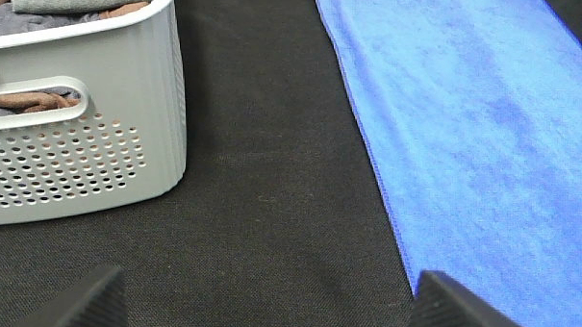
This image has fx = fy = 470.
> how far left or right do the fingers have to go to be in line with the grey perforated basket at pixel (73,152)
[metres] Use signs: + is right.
-0.146
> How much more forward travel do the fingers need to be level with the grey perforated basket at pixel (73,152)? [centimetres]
24.5
